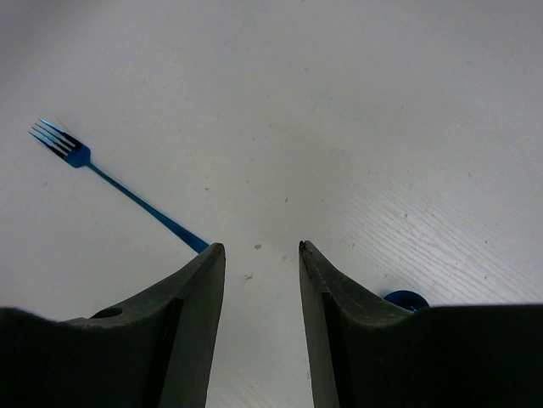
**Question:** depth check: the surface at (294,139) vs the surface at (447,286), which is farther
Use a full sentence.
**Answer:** Given the surface at (294,139) and the surface at (447,286), the farther one from the lens is the surface at (294,139).

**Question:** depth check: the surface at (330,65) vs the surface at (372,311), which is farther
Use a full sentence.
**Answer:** Given the surface at (330,65) and the surface at (372,311), the farther one from the lens is the surface at (330,65).

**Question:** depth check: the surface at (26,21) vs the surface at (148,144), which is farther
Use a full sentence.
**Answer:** Given the surface at (26,21) and the surface at (148,144), the farther one from the lens is the surface at (26,21).

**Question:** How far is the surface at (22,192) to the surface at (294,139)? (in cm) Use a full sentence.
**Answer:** In the real scene, the surface at (22,192) and the surface at (294,139) are separated by 27.0cm, point to point.

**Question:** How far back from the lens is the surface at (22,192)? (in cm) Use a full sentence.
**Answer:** The depth of the surface at (22,192) is 32.5cm.

